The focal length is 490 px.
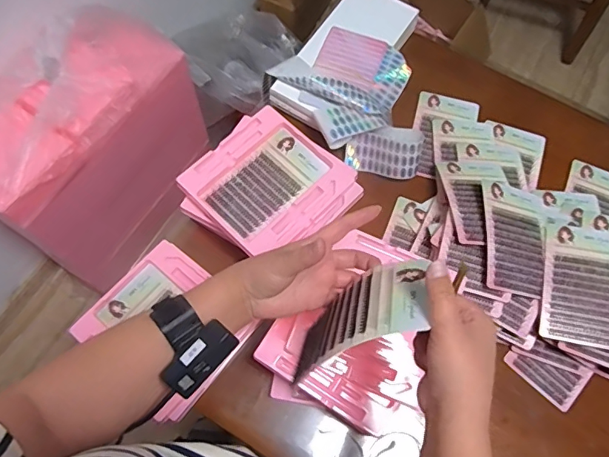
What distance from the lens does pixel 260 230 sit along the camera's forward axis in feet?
2.298

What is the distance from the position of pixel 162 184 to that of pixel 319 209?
878mm

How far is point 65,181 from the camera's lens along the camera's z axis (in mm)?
1035

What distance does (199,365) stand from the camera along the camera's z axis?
430 mm

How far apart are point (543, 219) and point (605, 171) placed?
20.7 cm

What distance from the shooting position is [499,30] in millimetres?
2043

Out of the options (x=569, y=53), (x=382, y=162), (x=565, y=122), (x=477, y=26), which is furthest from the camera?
(x=569, y=53)

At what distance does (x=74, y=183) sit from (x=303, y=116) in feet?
1.823

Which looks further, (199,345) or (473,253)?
(473,253)

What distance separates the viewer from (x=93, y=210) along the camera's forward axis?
4.037ft

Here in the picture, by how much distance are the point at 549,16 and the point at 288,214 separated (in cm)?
193.5

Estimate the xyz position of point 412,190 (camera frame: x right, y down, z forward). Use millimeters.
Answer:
(183, -65, 829)

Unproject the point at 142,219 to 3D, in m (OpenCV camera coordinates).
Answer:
(-0.498, -0.027, 1.485)

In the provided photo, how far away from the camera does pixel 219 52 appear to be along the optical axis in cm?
171.9

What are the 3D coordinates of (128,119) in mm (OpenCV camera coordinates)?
(-394, -245, 1090)

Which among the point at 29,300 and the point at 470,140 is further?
the point at 29,300

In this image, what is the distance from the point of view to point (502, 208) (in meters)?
0.729

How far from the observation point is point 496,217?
0.719m

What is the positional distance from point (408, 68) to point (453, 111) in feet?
0.376

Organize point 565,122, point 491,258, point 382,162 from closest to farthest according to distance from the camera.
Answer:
point 491,258 < point 382,162 < point 565,122

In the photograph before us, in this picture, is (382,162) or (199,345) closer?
(199,345)

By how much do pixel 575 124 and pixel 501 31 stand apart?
1319 millimetres

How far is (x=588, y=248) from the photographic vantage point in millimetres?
721
